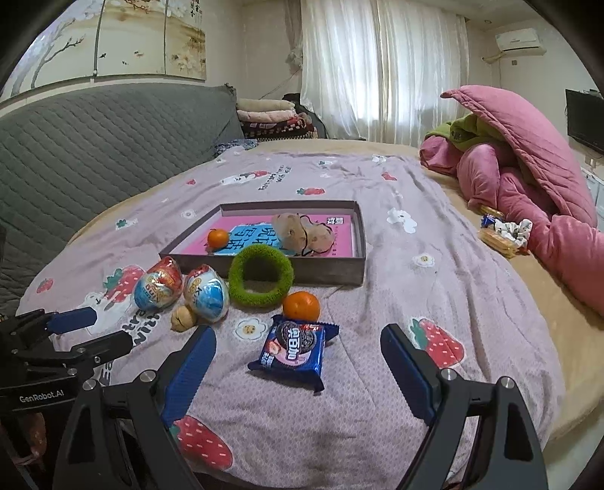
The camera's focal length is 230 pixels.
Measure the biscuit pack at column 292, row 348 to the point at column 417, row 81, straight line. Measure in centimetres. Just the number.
321.3

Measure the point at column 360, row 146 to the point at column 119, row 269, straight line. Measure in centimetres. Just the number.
145.0

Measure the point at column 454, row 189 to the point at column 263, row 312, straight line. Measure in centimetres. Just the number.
75.6

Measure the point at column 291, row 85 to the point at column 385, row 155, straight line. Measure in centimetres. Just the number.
218.1

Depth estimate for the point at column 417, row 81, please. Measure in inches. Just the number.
74.5

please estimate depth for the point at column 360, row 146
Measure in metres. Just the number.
1.325

